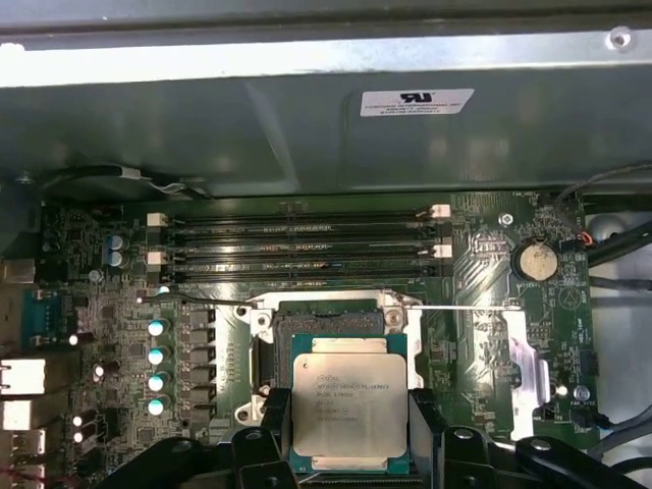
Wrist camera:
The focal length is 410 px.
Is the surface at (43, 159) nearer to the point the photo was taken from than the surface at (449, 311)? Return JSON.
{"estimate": true}

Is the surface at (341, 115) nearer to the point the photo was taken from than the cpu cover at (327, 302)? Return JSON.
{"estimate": true}

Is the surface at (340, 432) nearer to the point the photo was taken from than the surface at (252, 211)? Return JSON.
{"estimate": true}

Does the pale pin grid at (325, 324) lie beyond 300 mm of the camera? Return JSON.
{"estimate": false}

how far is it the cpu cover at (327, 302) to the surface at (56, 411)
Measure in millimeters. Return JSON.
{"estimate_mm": 153}

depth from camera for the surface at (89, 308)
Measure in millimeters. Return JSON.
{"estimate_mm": 223}

